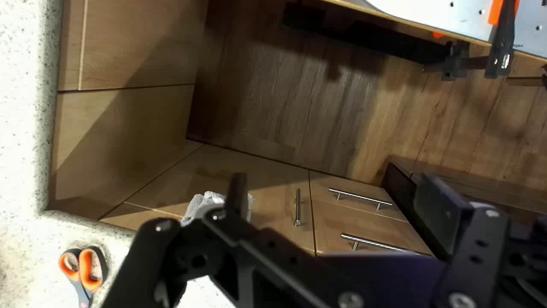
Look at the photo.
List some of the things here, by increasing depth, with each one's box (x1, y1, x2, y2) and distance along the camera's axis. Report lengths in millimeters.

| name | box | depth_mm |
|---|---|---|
| orange handled scissors | [58, 246, 108, 308] | 508 |
| wooden cabinet | [59, 0, 207, 90] | 596 |
| wooden cabinet | [49, 85, 200, 219] | 686 |
| wooden cabinet | [310, 172, 430, 254] | 830 |
| wooden cabinet | [127, 145, 315, 253] | 963 |

